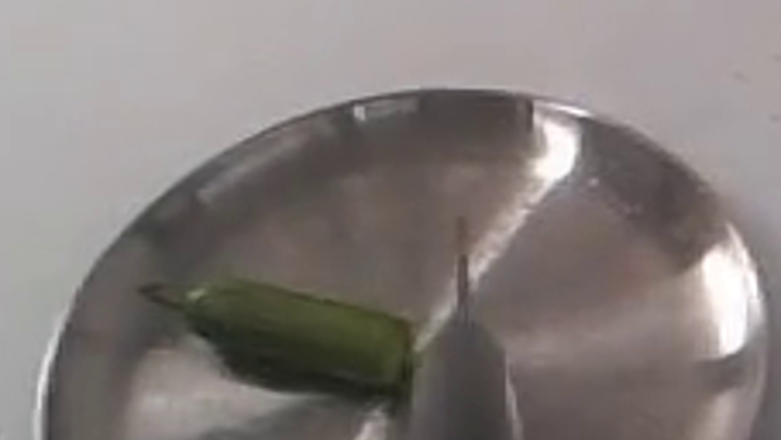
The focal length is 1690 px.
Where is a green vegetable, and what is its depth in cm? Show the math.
Pixel: (280, 335)
Edges: (266, 378), (286, 291)
Apparent size = √((286 − 266)² + (378 − 291)²) = 89 px
Actual size ≈ 3.2 cm
Distance = focal length × actual size ÷ apparent size = 1690 × 3.2 ÷ 89 = 60.8 cm
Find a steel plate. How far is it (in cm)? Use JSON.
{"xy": [614, 273], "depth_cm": 60.1}
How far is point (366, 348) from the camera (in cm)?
59.0
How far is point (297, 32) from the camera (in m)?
0.733
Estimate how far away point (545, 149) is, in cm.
64.1
